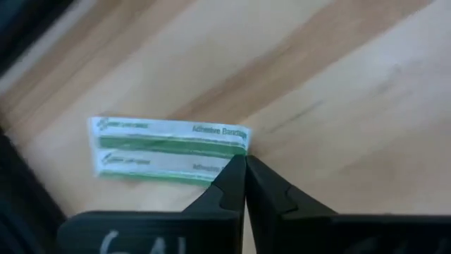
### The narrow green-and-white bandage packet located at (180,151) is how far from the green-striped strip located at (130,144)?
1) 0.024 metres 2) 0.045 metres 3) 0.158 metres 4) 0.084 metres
1) 0.024 metres

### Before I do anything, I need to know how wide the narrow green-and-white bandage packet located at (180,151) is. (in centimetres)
2.7 centimetres

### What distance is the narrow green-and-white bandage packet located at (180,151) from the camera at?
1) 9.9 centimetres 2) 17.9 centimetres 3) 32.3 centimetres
1) 9.9 centimetres

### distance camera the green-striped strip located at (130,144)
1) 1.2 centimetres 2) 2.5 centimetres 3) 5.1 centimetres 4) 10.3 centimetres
4) 10.3 centimetres

